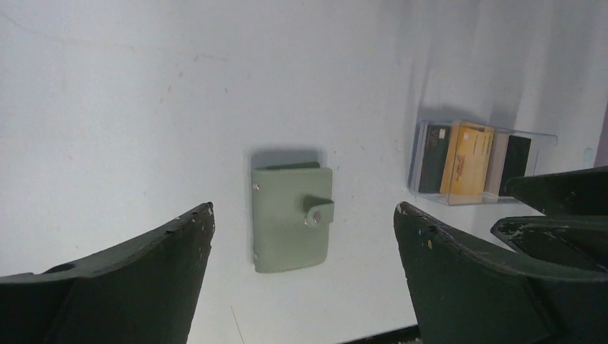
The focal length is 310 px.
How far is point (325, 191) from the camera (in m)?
0.32
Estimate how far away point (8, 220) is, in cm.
22.1
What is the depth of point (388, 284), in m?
0.40
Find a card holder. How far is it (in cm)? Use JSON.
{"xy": [292, 203], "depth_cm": 30.3}
